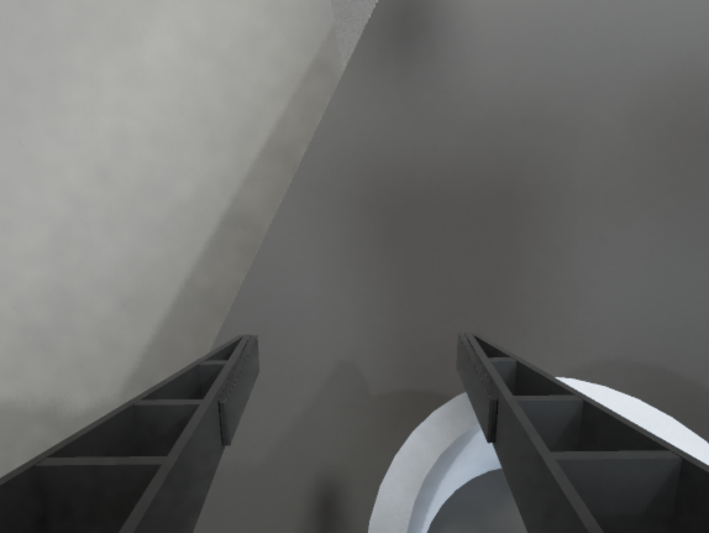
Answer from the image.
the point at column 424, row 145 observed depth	29.0 centimetres.
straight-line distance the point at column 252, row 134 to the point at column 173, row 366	38.5 centimetres.
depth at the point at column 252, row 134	78.0 centimetres.
